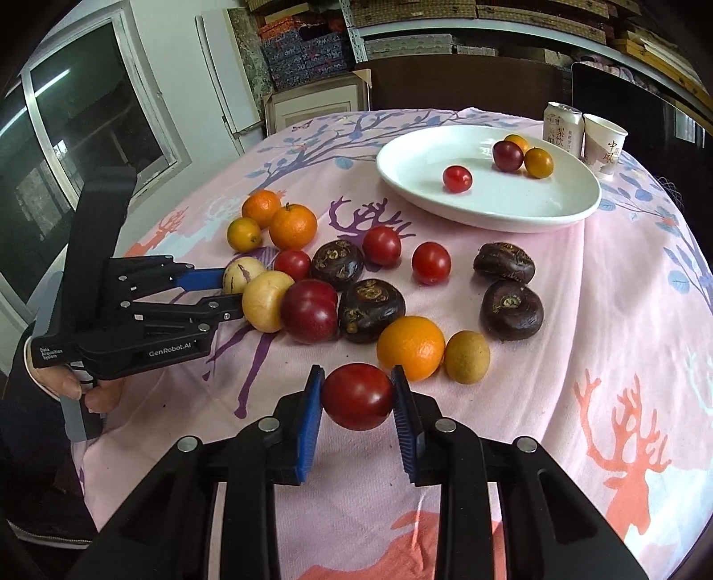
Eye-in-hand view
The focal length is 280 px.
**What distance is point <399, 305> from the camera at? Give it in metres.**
The depth is 0.166 m.

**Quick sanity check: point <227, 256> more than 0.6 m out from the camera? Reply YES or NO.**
NO

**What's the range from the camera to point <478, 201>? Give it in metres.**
About 0.234 m.

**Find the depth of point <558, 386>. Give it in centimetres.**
12.1 cm from the camera.

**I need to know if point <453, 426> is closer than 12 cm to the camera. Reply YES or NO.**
YES

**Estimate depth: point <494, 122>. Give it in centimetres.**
Looks like 39.3 cm.

